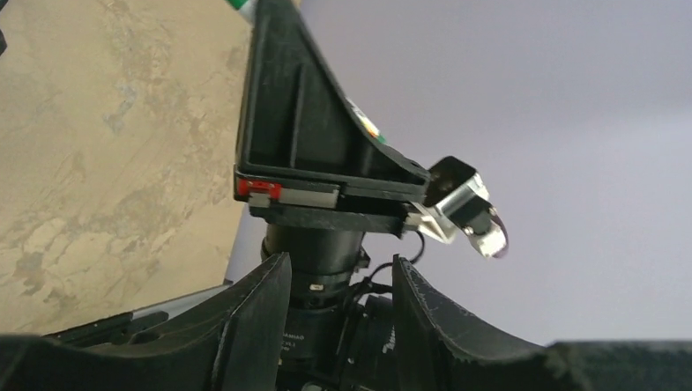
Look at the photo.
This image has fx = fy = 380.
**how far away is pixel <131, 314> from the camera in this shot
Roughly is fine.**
540 millimeters

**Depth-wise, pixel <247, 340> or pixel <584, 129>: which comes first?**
Pixel <247, 340>

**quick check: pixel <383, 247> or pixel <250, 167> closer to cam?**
Pixel <250, 167>

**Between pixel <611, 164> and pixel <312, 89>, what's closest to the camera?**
Pixel <312, 89>

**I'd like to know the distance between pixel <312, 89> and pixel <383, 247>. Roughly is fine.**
572 millimeters

